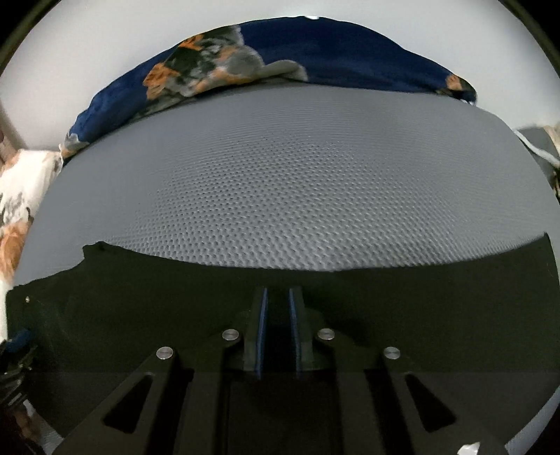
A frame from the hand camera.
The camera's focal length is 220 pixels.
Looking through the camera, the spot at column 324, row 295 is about 0.125 m away.
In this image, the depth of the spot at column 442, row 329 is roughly 0.096 m.
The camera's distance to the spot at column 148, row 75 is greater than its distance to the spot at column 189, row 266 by 0.098 m.
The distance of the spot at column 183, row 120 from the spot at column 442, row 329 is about 0.386 m.
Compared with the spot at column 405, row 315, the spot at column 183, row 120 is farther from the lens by 0.168 m.
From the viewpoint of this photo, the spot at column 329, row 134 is 0.209 m away.
